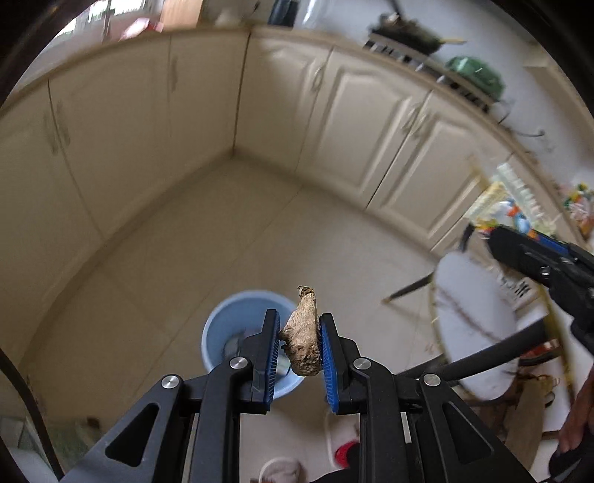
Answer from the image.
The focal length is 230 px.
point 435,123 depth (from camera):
0.702 meters
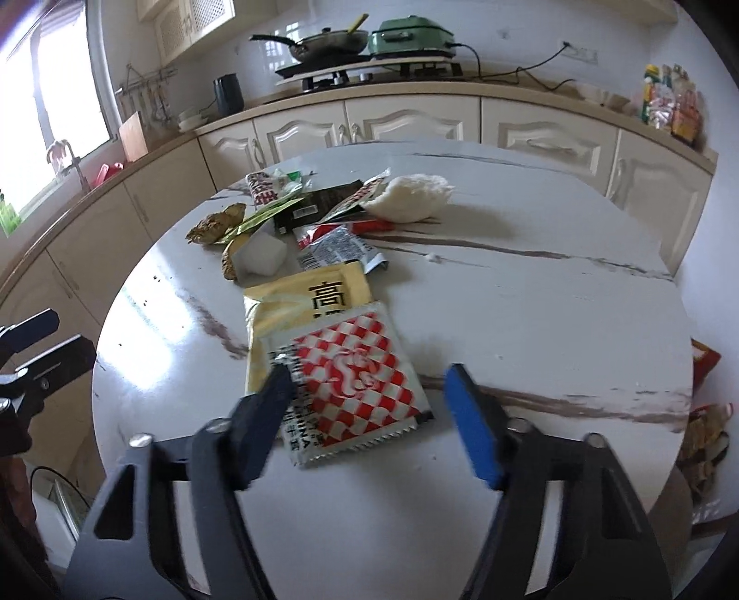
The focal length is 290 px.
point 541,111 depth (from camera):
0.517 meters
